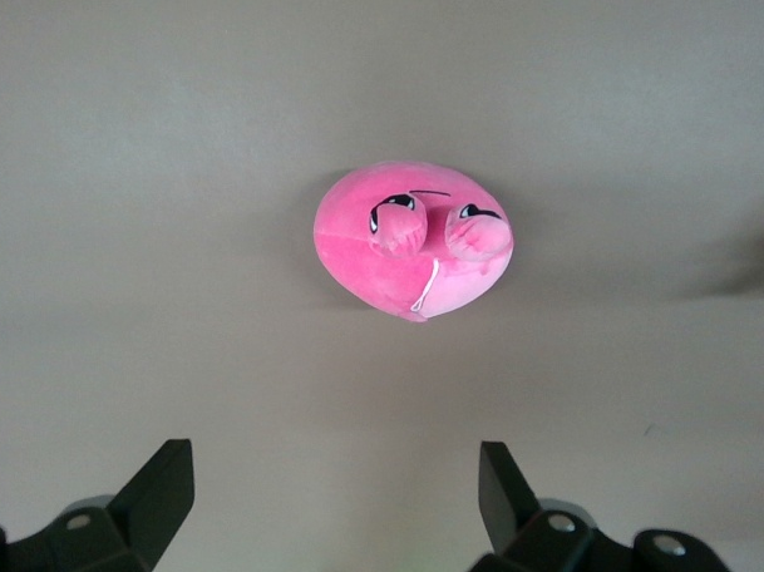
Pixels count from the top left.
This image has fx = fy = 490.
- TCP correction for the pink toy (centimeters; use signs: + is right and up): (+4.5, +8.1)
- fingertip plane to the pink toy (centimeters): 19.6
